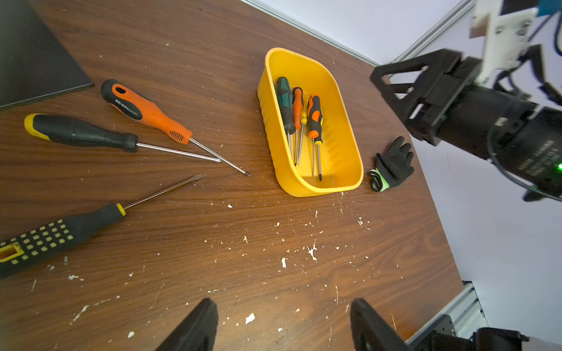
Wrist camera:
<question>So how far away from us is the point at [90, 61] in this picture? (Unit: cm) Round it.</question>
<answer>25</answer>
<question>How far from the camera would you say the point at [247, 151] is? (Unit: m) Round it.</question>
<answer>0.33</answer>
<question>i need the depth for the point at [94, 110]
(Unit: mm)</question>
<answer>235</answer>
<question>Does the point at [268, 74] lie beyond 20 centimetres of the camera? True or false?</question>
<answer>True</answer>
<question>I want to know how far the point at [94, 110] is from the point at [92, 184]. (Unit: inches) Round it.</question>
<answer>3</answer>
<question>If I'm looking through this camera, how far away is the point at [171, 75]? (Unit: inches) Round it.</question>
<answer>12</answer>
